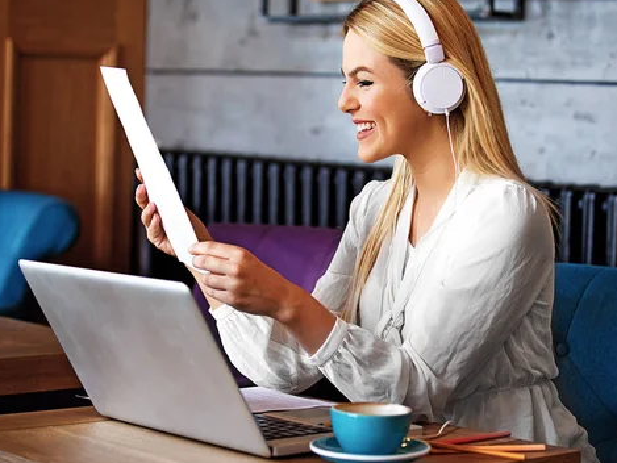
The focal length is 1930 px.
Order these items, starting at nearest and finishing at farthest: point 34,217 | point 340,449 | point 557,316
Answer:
point 340,449 < point 557,316 < point 34,217

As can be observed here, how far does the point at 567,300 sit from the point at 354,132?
2144mm

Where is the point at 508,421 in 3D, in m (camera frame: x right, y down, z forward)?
(0.27, 0.26, 2.63)

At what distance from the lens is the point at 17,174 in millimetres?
5708

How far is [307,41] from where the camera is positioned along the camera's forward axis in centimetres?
564

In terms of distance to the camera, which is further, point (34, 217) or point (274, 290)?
point (34, 217)

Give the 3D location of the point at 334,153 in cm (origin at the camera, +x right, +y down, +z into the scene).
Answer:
(7, -22, 550)

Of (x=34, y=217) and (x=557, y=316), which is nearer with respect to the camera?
(x=557, y=316)

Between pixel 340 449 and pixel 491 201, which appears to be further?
pixel 491 201

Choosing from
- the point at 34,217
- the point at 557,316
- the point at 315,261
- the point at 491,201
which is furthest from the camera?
the point at 34,217

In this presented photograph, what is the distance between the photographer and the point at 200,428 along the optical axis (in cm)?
214

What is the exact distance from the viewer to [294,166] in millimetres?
5361

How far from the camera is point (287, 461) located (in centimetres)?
203

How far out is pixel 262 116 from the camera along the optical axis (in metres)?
5.84

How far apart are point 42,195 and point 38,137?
76 cm

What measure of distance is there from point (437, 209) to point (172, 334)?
0.84 meters

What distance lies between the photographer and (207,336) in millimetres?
2000

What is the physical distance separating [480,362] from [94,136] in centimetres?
338

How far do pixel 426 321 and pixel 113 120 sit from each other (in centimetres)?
340

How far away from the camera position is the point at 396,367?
246cm

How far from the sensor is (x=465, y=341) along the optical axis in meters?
2.53

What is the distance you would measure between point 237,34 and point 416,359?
355cm

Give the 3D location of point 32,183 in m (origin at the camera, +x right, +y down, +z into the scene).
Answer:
(-0.82, -0.14, 5.75)
